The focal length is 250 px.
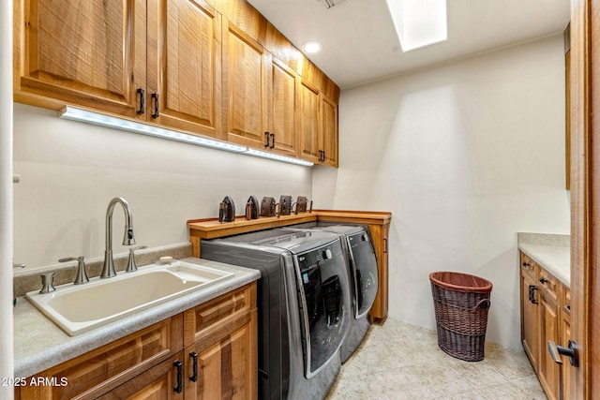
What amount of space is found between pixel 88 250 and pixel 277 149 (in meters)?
1.33

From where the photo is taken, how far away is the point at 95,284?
1.13 m

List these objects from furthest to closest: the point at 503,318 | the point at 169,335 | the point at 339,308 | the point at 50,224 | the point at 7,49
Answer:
1. the point at 503,318
2. the point at 339,308
3. the point at 50,224
4. the point at 169,335
5. the point at 7,49

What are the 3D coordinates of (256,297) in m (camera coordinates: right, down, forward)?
(-0.23, 0.51, 1.32)

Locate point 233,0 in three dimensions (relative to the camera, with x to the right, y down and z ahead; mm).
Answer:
(-417, -1259, 1594)

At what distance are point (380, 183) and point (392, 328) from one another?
1.46 meters

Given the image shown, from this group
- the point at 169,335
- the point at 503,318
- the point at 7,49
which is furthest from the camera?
the point at 503,318

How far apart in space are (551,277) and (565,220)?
3.08ft

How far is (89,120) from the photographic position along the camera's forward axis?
1.20m

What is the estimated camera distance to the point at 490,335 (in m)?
2.24

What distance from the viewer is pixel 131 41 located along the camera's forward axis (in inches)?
44.3

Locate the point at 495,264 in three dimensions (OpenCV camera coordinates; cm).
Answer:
(172, 57, 223)

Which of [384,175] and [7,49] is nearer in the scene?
[7,49]

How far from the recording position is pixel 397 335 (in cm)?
233

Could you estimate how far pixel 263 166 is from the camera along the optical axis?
2328 mm

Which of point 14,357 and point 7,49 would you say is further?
point 14,357

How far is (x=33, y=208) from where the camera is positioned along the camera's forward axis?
3.52 feet

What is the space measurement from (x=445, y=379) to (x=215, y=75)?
251 cm

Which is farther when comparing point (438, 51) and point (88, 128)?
point (438, 51)

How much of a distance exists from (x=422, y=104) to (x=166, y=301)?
2687 mm

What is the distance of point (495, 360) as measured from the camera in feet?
6.51

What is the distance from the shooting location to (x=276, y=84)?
199 centimetres

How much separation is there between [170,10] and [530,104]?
8.87 feet
